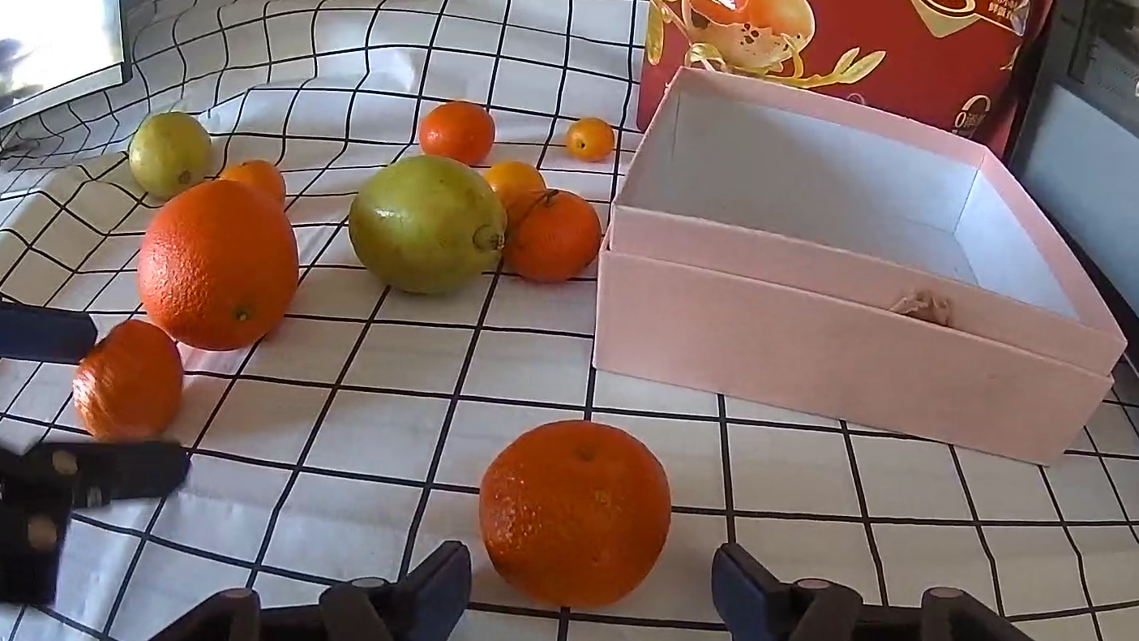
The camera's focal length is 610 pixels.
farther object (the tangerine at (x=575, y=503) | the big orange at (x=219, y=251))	big orange
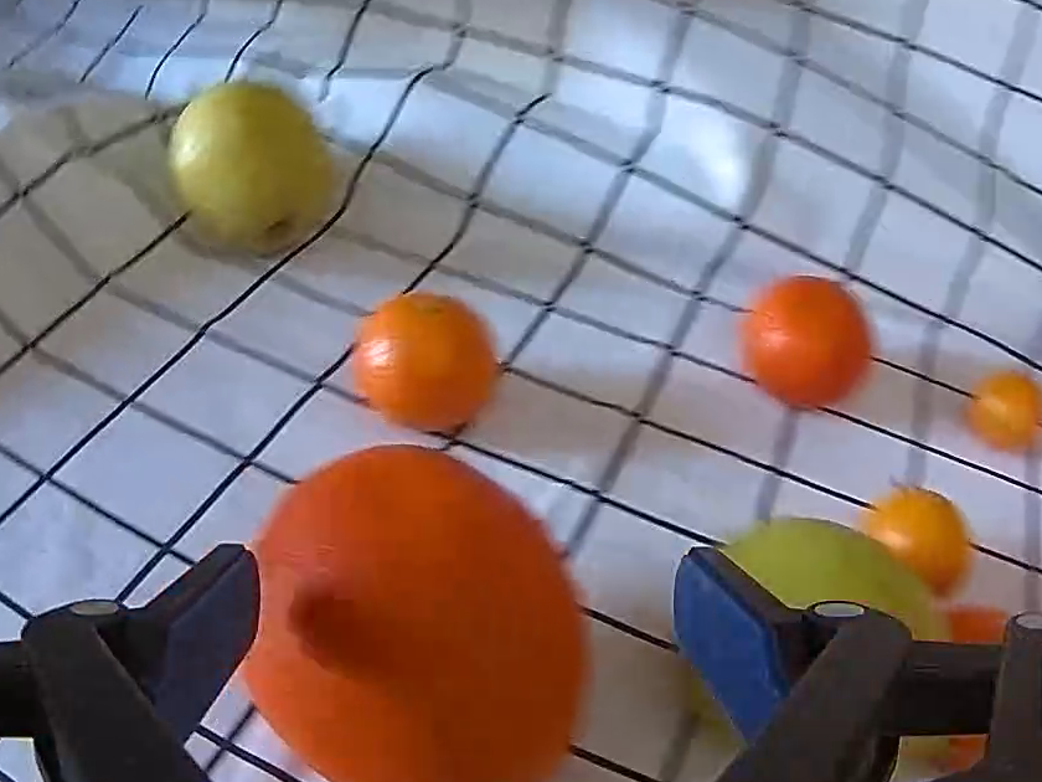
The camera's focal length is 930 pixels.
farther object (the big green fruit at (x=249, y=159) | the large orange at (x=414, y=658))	big green fruit
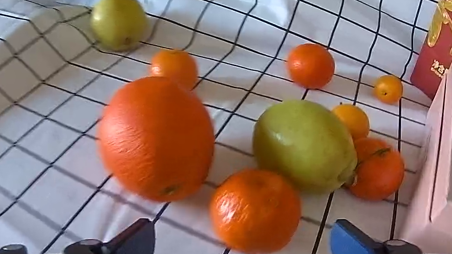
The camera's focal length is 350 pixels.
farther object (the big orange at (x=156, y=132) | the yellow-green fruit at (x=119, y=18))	yellow-green fruit
